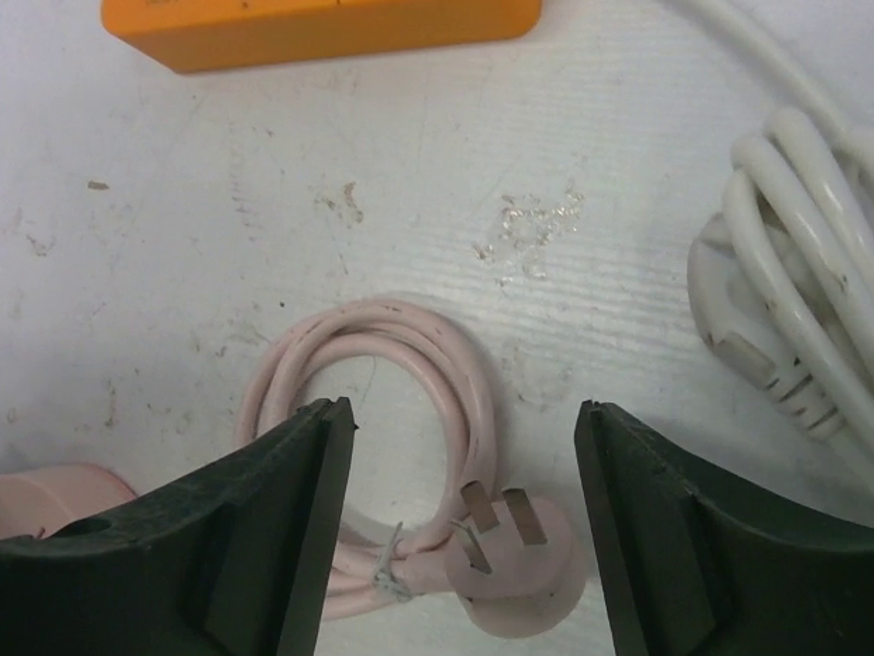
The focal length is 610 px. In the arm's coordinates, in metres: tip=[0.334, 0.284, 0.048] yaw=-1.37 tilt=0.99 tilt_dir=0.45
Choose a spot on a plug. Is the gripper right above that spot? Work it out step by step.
Plug: at (514, 555)
Spot straight below the gripper: (514, 405)
Gap right in the picture ≈ 0.009 m
Gap up in the picture ≈ -0.037 m
Picture right, in the arm's axes = (cos(yaw), sin(yaw)) = (cos(-1.37), sin(-1.37)) = (0.199, -0.980)
Picture up, in the arm's axes = (-sin(yaw), cos(yaw)) = (0.980, 0.199)
Move = gap right · picture right + gap up · picture up = 0.009 · (0.199, -0.980) + (-0.037) · (0.980, 0.199) = (-0.034, -0.016) m
Target = tip + move = (0.334, 0.284) + (-0.034, -0.016) = (0.300, 0.268) m
Length of the move = √((-0.034)² + (-0.016)²) = 0.038 m
Lined up (within 0.02 m)? 0.038 ≥ 0.02, so no
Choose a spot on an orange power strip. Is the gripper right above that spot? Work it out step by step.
Orange power strip: at (194, 34)
Spot straight below the gripper: (514, 405)
Gap right in the picture ≈ -0.107 m
Gap up in the picture ≈ 0.128 m
Picture right, in the arm's axes = (cos(yaw), sin(yaw)) = (cos(-1.37), sin(-1.37)) = (0.199, -0.980)
Picture up, in the arm's axes = (-sin(yaw), cos(yaw)) = (0.980, 0.199)
Move = gap right · picture right + gap up · picture up = -0.107 · (0.199, -0.980) + 0.128 · (0.980, 0.199) = (0.104, 0.130) m
Target = tip + move = (0.334, 0.284) + (0.104, 0.130) = (0.438, 0.414) m
Length of the move = √(0.104² + 0.130²) = 0.166 m
Lined up (within 0.02 m)? 0.166 ≥ 0.02, so no
